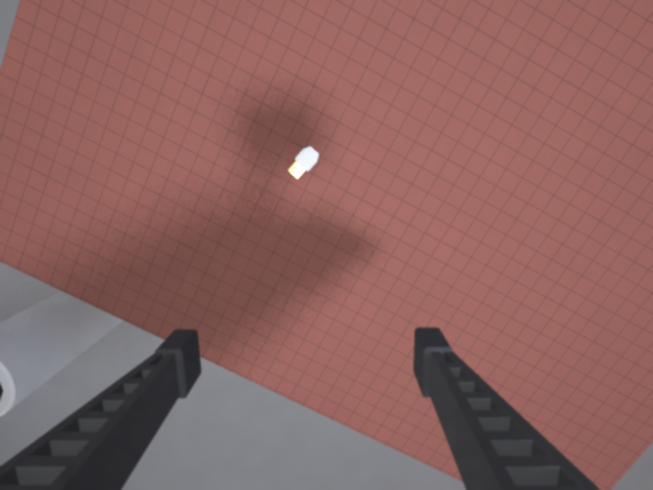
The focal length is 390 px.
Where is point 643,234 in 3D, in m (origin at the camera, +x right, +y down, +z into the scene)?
(0.303, -0.010, 0.375)

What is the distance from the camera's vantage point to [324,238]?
0.39m

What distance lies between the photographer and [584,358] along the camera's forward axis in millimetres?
408

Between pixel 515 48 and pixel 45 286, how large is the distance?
154.0cm

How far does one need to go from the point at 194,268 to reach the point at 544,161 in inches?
13.90

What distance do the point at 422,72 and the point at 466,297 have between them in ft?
0.72

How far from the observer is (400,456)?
4.777 ft

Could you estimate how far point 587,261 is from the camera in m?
0.38

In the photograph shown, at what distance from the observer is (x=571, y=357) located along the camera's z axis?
1.341 feet

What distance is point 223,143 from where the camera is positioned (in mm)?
369

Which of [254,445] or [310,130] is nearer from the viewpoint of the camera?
[310,130]

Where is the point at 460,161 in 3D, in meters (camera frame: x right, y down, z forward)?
(0.125, -0.077, 0.365)

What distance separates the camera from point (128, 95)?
1.188 ft

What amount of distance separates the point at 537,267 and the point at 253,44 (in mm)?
340

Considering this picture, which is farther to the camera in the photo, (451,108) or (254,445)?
(254,445)

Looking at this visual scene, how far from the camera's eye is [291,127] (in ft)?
1.19
